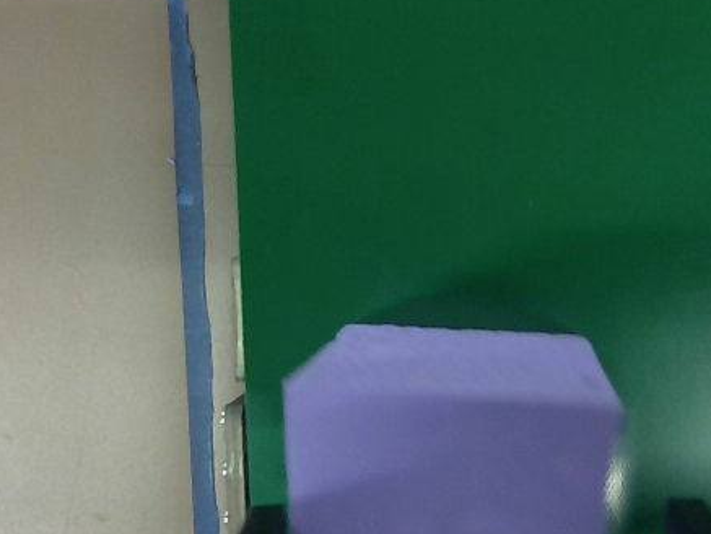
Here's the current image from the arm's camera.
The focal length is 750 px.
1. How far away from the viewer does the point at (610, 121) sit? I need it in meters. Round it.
0.18
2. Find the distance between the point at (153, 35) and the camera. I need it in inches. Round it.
11
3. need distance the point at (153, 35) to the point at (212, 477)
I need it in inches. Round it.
6
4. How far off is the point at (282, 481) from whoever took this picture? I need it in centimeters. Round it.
20
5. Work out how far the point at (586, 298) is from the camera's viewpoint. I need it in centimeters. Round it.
18
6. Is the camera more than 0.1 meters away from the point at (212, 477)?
Yes.
